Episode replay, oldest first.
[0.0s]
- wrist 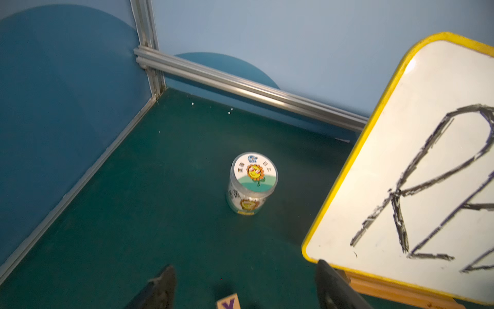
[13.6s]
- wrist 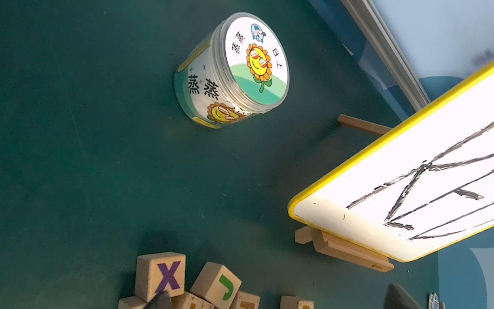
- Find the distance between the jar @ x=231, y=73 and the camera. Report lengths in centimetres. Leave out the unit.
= 21.3
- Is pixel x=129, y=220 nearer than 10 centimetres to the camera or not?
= No.
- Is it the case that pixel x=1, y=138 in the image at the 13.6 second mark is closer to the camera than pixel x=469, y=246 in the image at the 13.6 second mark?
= Yes.
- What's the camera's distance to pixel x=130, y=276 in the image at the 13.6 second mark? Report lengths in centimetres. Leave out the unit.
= 23.2
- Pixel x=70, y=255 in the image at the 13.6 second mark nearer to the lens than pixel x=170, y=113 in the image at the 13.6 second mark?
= Yes.
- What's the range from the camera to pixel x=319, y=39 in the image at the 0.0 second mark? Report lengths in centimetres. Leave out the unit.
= 38.3
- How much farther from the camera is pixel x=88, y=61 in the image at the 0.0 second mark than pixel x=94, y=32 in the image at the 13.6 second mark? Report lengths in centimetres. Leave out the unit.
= 8.8
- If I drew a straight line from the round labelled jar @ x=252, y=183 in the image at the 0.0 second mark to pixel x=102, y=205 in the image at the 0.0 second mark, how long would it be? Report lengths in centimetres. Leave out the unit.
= 26.1
